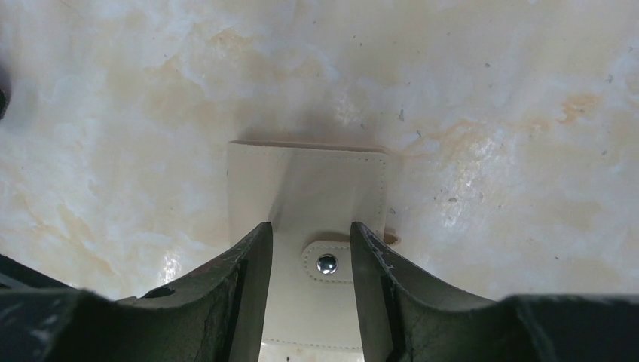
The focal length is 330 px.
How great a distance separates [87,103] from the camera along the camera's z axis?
172 mm

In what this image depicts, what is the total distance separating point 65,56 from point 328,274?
17.6 cm

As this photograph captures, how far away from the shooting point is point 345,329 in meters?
0.174

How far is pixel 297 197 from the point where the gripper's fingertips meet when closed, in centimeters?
1.8

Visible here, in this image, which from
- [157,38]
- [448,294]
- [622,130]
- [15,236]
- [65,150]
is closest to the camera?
[448,294]

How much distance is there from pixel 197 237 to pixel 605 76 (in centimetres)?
20.6

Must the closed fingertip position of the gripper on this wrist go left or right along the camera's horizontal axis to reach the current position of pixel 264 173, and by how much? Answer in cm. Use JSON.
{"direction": "left", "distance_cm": 2.3}

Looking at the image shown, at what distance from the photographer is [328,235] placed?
6.36 inches

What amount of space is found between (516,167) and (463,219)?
33 mm

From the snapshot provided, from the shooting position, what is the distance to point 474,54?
0.137m

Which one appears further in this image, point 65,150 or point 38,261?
point 38,261

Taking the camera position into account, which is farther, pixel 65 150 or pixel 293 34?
pixel 65 150

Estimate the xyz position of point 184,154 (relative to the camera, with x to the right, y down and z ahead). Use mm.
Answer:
(-71, -15, 170)

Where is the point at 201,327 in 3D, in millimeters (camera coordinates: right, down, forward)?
(-20, 25, 56)

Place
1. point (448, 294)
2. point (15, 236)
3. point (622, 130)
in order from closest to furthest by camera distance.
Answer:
point (448, 294) → point (622, 130) → point (15, 236)

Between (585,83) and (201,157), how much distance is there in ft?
0.581

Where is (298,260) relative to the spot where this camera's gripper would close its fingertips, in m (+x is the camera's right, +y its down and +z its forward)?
(-0.007, 0.019, 0.017)

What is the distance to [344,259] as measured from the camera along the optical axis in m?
0.164

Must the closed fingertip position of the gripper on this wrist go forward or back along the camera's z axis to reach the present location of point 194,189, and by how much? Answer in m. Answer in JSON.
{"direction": "forward", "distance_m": 0.026}

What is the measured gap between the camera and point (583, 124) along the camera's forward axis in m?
0.137

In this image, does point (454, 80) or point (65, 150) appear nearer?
point (454, 80)

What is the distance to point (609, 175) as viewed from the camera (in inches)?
5.52

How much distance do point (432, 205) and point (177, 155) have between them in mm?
133

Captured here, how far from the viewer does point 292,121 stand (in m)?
0.157

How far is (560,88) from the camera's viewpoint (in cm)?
13.5

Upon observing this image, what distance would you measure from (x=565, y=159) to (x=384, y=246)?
0.316 feet

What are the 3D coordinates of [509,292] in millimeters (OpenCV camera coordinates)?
(94, 54, 161)
